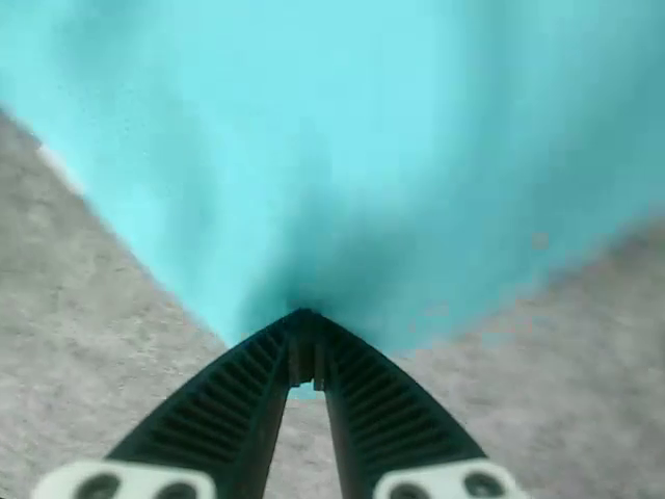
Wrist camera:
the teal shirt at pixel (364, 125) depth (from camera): 11 cm.
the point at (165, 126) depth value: 12 cm.
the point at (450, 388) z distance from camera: 16 cm.
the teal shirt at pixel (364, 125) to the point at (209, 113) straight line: 4 cm.
